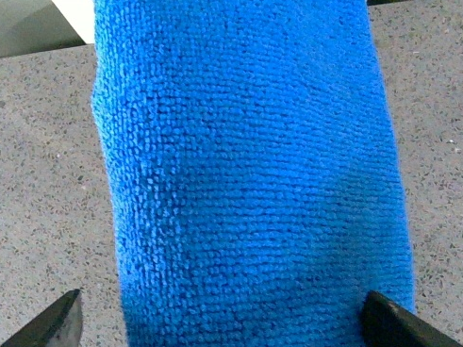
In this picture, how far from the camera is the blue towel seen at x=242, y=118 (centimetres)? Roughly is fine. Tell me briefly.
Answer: 9 centimeters, roughly.
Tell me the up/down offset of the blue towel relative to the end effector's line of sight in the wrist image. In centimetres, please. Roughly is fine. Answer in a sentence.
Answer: Move 5 centimeters up.
